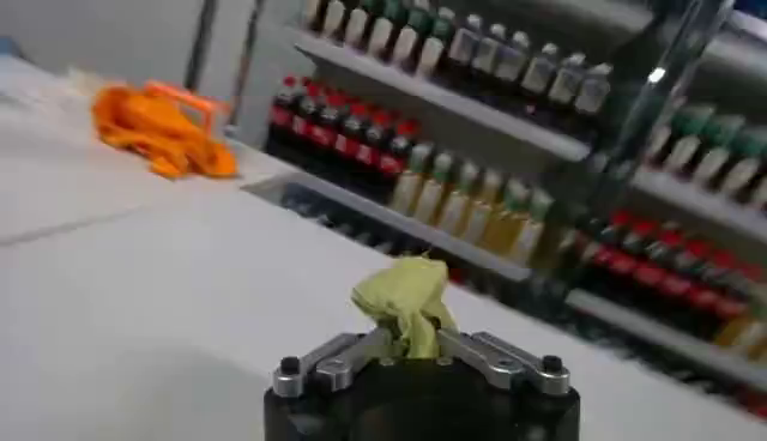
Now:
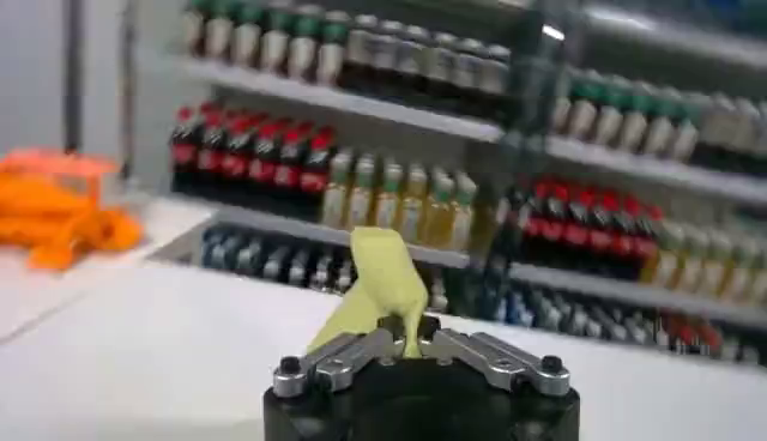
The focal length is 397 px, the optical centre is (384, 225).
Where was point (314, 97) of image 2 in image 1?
[409, 87]
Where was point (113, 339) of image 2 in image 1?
[204, 236]
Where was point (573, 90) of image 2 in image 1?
[676, 123]
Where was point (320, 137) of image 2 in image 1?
[406, 126]
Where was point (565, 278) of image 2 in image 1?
[627, 318]
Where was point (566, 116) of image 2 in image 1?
[662, 149]
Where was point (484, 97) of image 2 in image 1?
[576, 115]
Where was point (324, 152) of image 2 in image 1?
[406, 141]
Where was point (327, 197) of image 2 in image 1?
[401, 182]
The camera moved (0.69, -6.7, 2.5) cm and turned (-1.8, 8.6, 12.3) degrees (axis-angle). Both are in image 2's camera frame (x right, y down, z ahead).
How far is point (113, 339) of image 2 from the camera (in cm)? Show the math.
Same point in image 1: (204, 236)
Lens distortion: small
Corrected for the turn = (204, 236) rotated by (1.8, -8.6, -12.3) degrees = (133, 272)
Disparity in y = 272 - 339 = -67 px
Pixels from centre = 272 - 225 = 47 px
Depth = (focal length · move down - pixels from centre · move ahead) / disparity = (397 · (-6.7) - 47 · 2.5) / (-67) = (-2659.9 - 117.5) / (-67) = -2777.4 / (-67) = 41.5 cm
